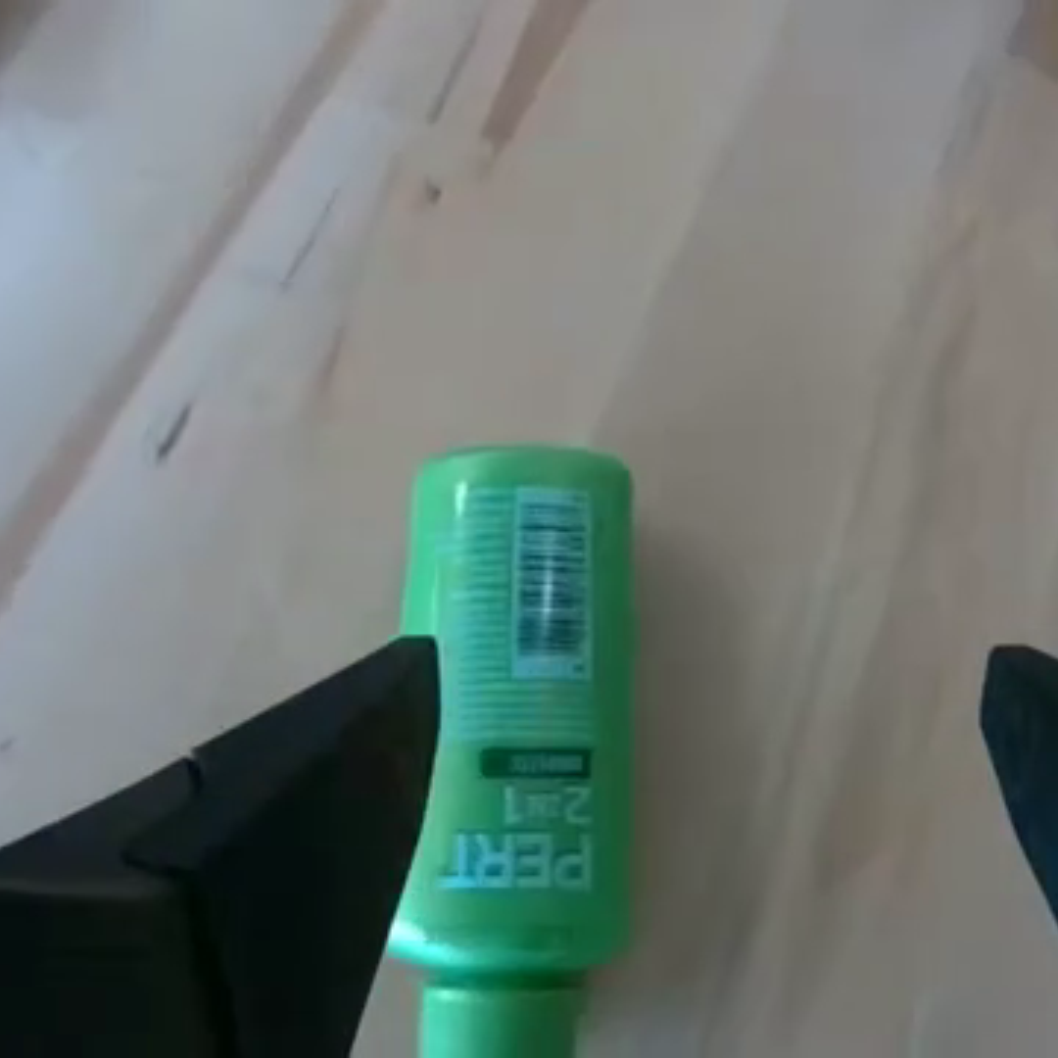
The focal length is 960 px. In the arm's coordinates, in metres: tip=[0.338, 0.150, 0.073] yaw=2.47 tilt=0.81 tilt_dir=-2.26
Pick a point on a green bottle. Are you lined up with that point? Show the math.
Green bottle: at (521, 706)
Where the gripper would land, going straight down: (685, 803)
Offset right in the image ≈ -0.026 m
Offset up in the image ≈ 0.009 m
Image right, in the arm's axes = (cos(yaw), sin(yaw)) = (cos(2.47), sin(2.47)) = (-0.783, 0.622)
Image up, in the arm's axes = (-sin(yaw), cos(yaw)) = (-0.622, -0.783)
Move = offset right * image right + offset up * image up = -0.026 * (-0.783, 0.622) + 0.009 * (-0.622, -0.783) = (0.015, -0.023) m
New position = tip + move = (0.338, 0.150) + (0.015, -0.023) = (0.353, 0.127) m
Distance to move = sqrt(0.015^2 + (-0.023)^2) = 0.027 m
Lined up (within 0.02 m)? 0.027 >= 0.02, so no
